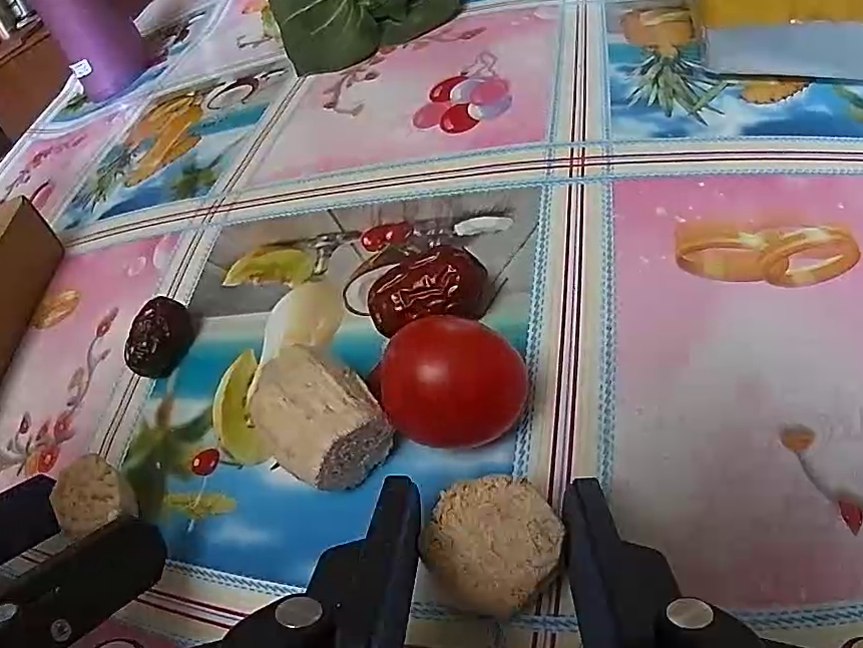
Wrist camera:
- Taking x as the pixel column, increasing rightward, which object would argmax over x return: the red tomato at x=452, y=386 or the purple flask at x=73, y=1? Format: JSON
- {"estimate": "the red tomato"}
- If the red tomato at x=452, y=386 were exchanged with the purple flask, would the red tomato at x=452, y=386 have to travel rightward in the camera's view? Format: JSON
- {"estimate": "no"}
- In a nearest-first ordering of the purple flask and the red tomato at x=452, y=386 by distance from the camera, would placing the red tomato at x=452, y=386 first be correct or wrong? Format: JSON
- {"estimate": "correct"}
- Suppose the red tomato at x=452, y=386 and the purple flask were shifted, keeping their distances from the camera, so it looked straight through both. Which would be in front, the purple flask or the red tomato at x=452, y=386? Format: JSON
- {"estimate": "the red tomato"}
